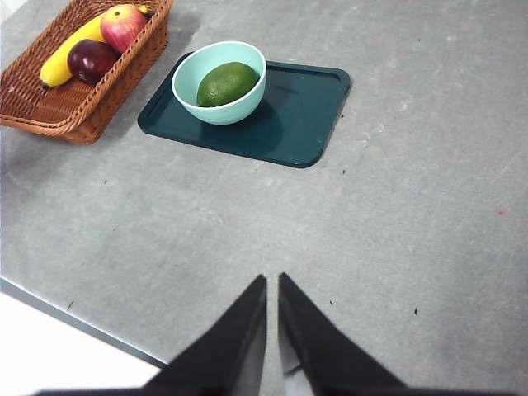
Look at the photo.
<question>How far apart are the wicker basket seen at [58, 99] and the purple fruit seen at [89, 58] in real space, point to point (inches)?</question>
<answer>~3.7 inches.</answer>
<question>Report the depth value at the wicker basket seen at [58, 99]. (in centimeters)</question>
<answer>~57.0 centimeters.</answer>
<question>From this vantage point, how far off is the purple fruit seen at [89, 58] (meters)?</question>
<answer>~0.525 meters.</answer>
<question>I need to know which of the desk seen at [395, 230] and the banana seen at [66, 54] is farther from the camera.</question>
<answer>The banana.</answer>
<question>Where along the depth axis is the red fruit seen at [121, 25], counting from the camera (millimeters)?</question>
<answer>~539 millimeters.</answer>
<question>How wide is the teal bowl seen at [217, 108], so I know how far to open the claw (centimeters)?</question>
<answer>~11.6 centimeters.</answer>
